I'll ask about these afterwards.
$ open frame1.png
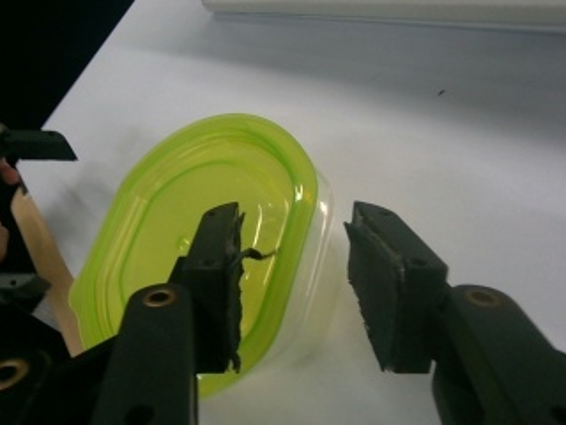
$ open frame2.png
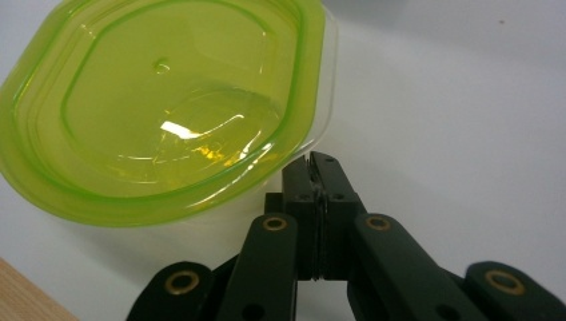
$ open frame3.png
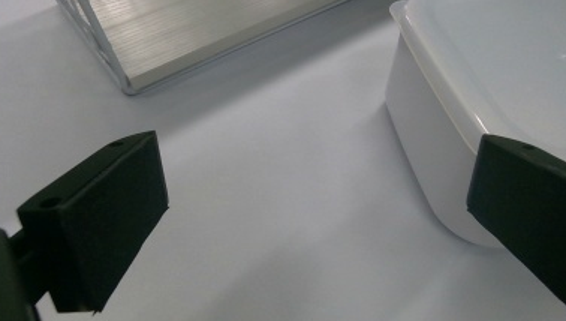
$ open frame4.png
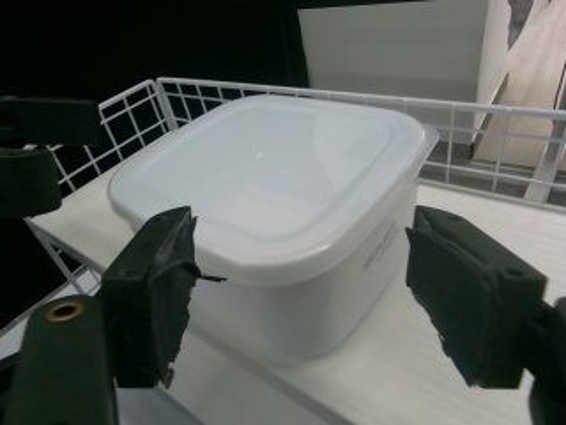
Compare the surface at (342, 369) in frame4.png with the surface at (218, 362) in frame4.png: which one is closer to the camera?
surface at (342, 369) in frame4.png
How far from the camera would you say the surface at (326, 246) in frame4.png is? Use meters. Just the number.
0.123
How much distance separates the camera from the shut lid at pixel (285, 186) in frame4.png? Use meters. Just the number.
0.157
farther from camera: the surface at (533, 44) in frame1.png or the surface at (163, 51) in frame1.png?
surface at (163, 51) in frame1.png
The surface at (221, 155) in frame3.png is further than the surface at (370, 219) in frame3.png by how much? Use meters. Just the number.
0.026
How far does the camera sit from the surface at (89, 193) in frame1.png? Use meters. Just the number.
0.313
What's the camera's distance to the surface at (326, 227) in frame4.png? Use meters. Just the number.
0.129
